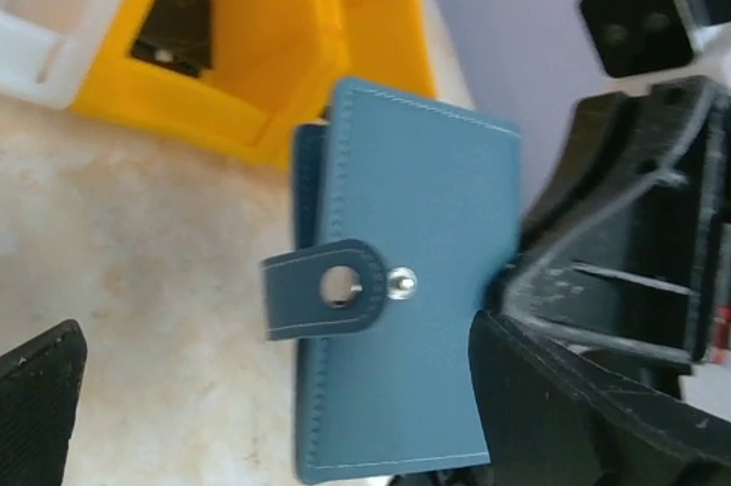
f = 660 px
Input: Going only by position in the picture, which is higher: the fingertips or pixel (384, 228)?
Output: Pixel (384, 228)
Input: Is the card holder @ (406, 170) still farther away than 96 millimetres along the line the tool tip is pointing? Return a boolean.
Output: False
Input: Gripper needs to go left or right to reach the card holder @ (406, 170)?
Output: right
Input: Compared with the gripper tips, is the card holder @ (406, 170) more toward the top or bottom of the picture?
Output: Top
